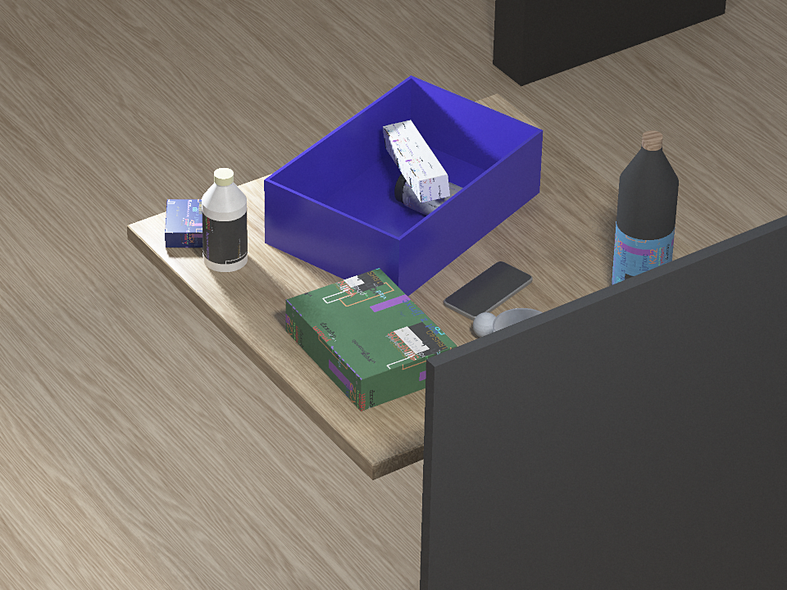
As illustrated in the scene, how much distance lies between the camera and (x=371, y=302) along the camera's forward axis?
4.554 metres

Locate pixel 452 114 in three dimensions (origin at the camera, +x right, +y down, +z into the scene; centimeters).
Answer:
(9.5, -29.2, 492.7)

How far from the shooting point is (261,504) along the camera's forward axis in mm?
5371

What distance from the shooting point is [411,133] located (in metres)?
4.853

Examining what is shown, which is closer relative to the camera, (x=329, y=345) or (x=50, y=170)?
(x=329, y=345)

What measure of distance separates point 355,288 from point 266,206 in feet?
0.782

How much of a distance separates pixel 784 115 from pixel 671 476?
2.058 m

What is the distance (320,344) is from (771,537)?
789 millimetres

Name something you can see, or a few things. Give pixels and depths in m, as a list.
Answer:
- box [366,337]: 4.486 m

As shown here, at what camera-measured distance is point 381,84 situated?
6.472 metres

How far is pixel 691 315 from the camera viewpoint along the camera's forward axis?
14.180 feet

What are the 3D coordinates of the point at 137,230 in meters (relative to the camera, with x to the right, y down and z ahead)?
(-0.402, -0.101, 4.796)

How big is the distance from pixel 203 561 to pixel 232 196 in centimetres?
85.8

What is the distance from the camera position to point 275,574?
522.4 cm

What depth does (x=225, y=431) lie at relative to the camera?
5.532 meters

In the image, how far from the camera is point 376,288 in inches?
180.42

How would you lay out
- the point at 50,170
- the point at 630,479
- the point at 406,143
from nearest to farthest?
1. the point at 630,479
2. the point at 406,143
3. the point at 50,170
